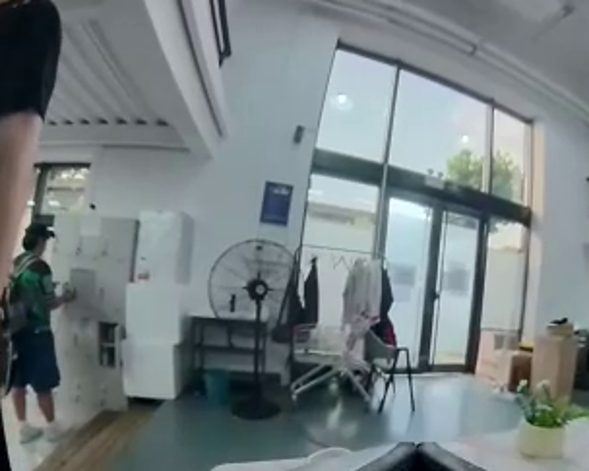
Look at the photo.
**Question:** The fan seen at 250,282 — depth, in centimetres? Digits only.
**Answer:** 259.6

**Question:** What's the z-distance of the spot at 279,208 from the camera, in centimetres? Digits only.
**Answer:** 349.1

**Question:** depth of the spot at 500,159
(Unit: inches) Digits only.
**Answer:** 162.3

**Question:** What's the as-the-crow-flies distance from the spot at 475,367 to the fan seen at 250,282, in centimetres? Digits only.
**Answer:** 341.3

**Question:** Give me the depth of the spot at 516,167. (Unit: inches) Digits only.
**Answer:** 162.9

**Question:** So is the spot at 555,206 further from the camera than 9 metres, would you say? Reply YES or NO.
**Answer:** NO

